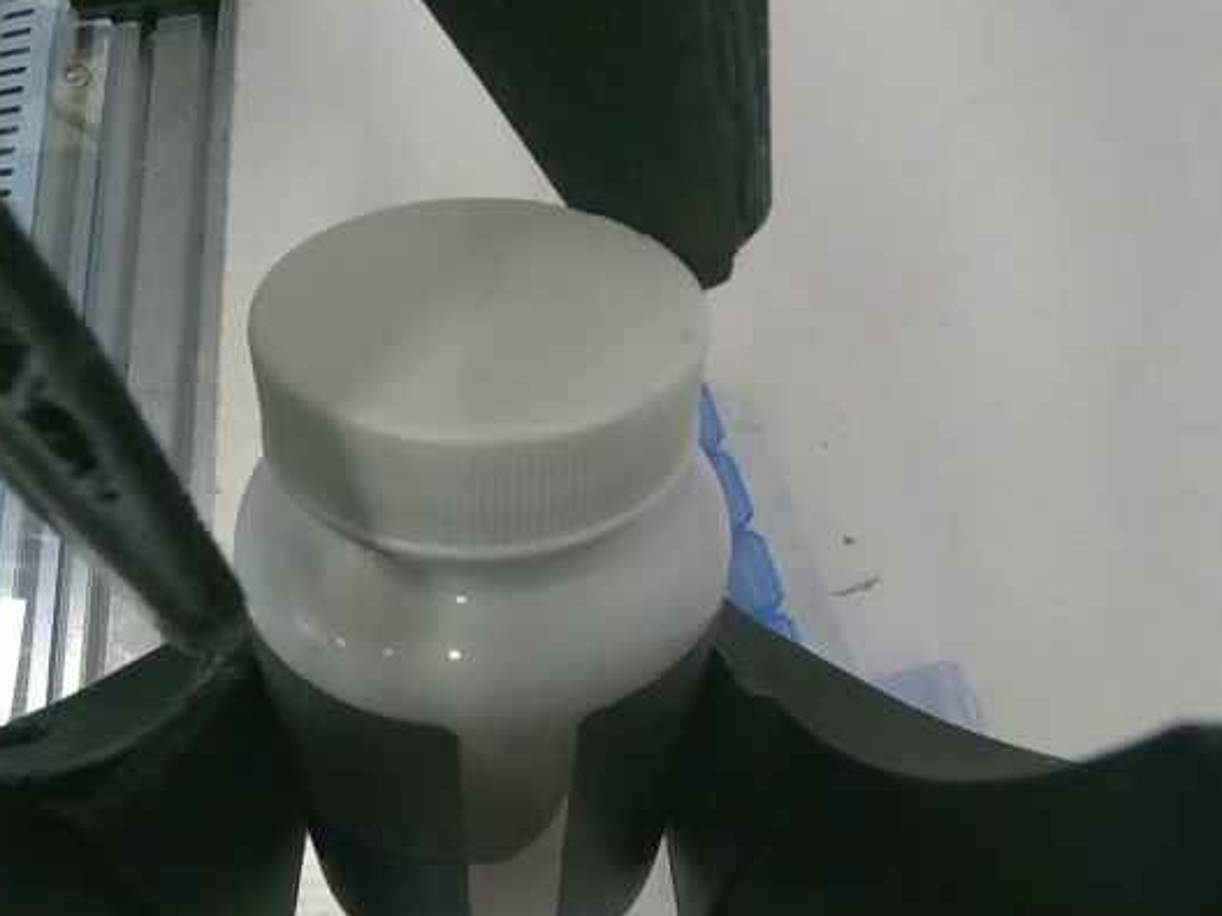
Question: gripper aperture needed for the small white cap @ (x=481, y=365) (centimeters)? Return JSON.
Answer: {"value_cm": 3.6}

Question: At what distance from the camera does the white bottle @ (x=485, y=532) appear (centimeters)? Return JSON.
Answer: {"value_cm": 7.0}

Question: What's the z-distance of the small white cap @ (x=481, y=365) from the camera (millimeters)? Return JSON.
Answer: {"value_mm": 71}

